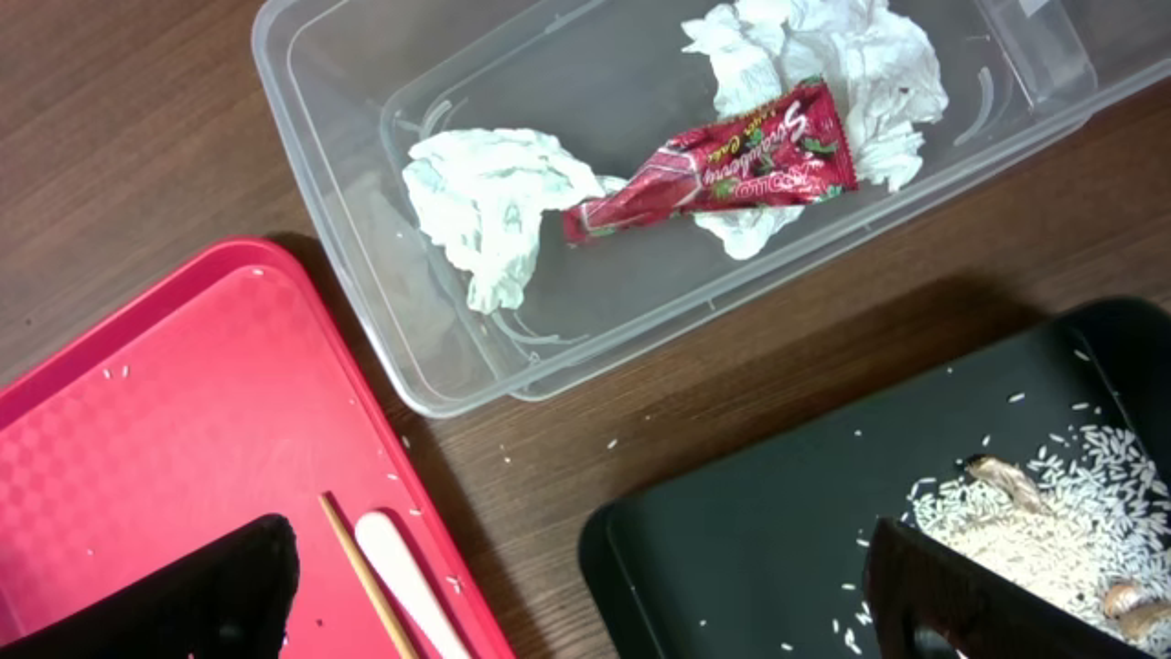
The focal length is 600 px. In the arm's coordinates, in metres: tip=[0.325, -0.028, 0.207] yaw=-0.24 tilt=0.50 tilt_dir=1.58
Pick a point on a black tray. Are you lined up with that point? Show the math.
Black tray: pixel (721, 557)
Going straight down, the gripper lands at: (637, 417)
Error right in the picture: about 0.043 m
Error up in the picture: about -0.069 m
Picture right, in the arm's axes = (cos(yaw), sin(yaw)) = (cos(-0.24), sin(-0.24)) = (0.971, -0.238)
Picture up, in the arm's axes = (-sin(yaw), cos(yaw)) = (0.238, 0.971)
Move = error right * picture right + error up * picture up = 0.043 * (0.971, -0.238) + (-0.069) * (0.238, 0.971) = (0.025, -0.077) m
Goal = tip + move = (0.325, -0.028) + (0.025, -0.077) = (0.350, -0.105) m
Distance to move = sqrt(0.025^2 + (-0.077)^2) = 0.081 m
Lined up (within 0.02 m)? 0.081 >= 0.02, so no
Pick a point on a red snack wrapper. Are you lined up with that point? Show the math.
Red snack wrapper: pixel (765, 158)
Going straight down, the gripper lands at: (637, 417)
Error right in the picture: about 0.060 m
Error up in the picture: about 0.123 m
Picture right, in the arm's axes = (cos(yaw), sin(yaw)) = (cos(-0.24), sin(-0.24)) = (0.971, -0.238)
Picture up, in the arm's axes = (-sin(yaw), cos(yaw)) = (0.238, 0.971)
Move = error right * picture right + error up * picture up = 0.060 * (0.971, -0.238) + 0.123 * (0.238, 0.971) = (0.088, 0.105) m
Goal = tip + move = (0.325, -0.028) + (0.088, 0.105) = (0.413, 0.077) m
Distance to move = sqrt(0.088^2 + 0.105^2) = 0.137 m
Lined up (within 0.02 m)? 0.137 >= 0.02, so no
